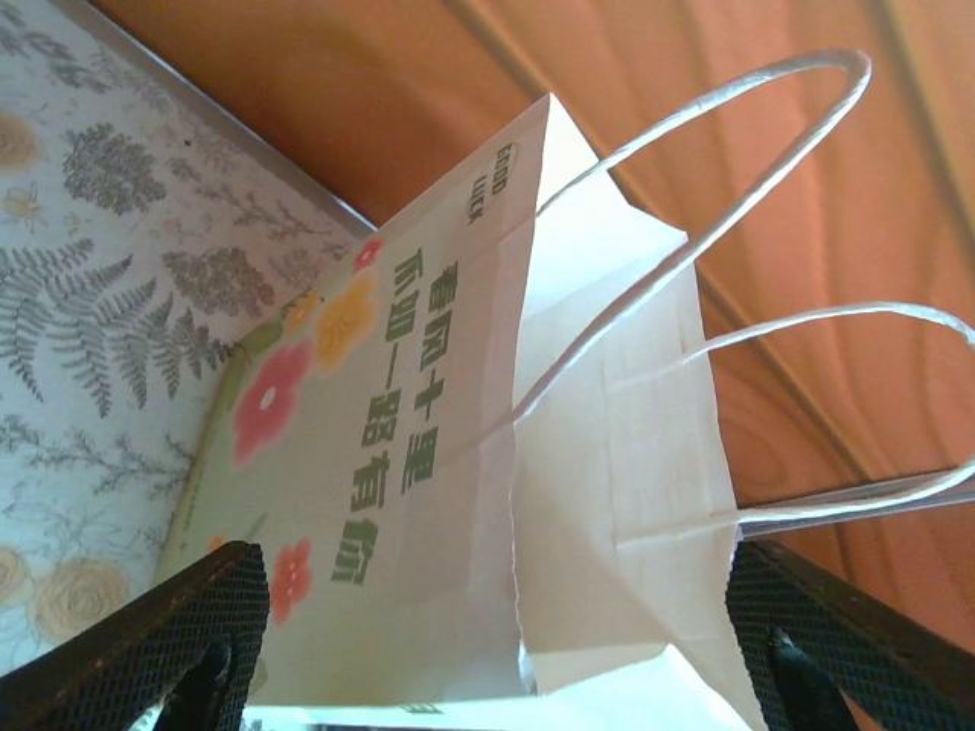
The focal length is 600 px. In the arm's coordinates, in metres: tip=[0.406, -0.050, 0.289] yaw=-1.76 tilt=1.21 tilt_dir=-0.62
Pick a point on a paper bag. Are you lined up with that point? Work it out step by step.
Paper bag: pixel (465, 559)
Going straight down, the gripper lands at: (18, 669)
Gap right in the image ≈ 0.032 m
Gap up in the image ≈ 0.014 m
Image right, in the arm's axes = (cos(yaw), sin(yaw)) = (cos(-1.76), sin(-1.76)) = (-0.188, -0.982)
Image up, in the arm's axes = (-sin(yaw), cos(yaw)) = (0.982, -0.188)
Move = gap right × image right + gap up × image up = 0.032 × (-0.188, -0.982) + 0.014 × (0.982, -0.188) = (0.008, -0.034) m
Goal = tip + move = (0.406, -0.050) + (0.008, -0.034) = (0.414, -0.084) m
Length of the move = √(0.008² + (-0.034)²) = 0.035 m
Lined up (within 0.02 m)? 0.035 ≥ 0.02, so no
